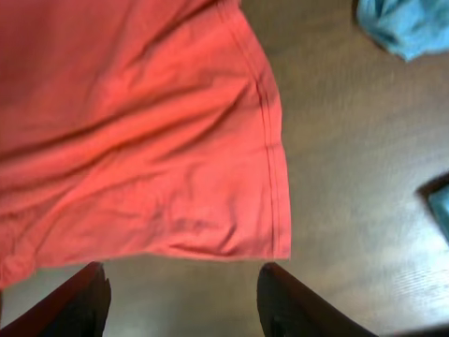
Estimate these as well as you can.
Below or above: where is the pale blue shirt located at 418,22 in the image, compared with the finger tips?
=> The pale blue shirt located at 418,22 appears above the finger tips in the image.
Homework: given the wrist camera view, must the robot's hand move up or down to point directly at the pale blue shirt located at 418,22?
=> Shift up, then it points at the pale blue shirt located at 418,22.
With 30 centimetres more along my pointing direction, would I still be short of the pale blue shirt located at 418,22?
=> No
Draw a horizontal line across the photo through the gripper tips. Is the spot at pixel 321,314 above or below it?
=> In the photo, the spot at pixel 321,314 is below the gripper tips.
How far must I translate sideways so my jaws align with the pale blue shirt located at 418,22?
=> Just about 19.6 centimetres right.
